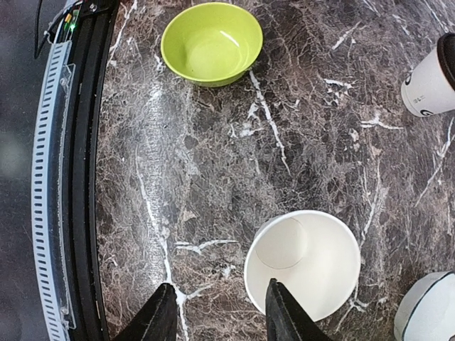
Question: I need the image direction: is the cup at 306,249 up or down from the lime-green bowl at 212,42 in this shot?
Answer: down

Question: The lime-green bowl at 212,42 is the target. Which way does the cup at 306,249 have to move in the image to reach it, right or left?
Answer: left

